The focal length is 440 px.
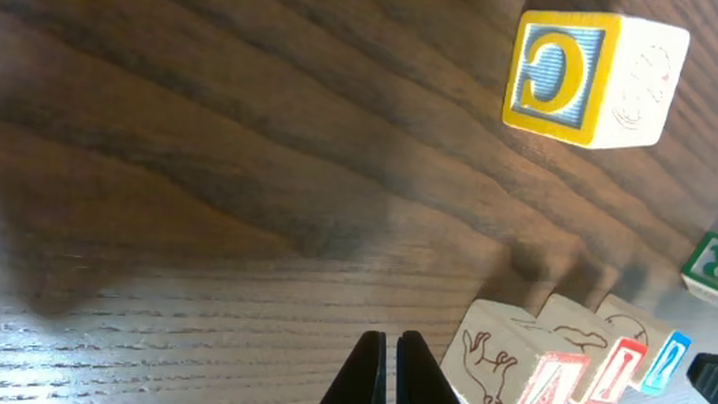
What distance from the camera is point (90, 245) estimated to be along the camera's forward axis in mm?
83

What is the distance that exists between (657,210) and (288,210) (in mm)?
176

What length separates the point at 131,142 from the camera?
8.0 cm

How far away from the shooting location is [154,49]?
0.251 feet

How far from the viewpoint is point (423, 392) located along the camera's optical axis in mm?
66

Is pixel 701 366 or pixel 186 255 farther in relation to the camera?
pixel 701 366

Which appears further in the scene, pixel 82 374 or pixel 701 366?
pixel 701 366

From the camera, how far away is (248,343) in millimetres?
107

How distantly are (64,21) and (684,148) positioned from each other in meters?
0.220

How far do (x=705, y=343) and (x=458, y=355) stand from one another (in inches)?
10.83

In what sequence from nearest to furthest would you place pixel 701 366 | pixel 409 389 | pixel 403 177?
1. pixel 409 389
2. pixel 403 177
3. pixel 701 366

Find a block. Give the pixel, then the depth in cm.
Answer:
(541,395), 12.9 cm

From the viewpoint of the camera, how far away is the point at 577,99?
0.326 feet

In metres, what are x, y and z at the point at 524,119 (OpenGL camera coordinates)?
(0.044, 0.022, -0.114)

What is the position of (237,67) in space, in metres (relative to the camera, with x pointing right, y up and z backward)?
(-0.023, 0.025, -0.084)

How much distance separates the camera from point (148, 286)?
91mm

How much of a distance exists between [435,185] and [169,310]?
7.0cm

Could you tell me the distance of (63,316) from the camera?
8.5cm
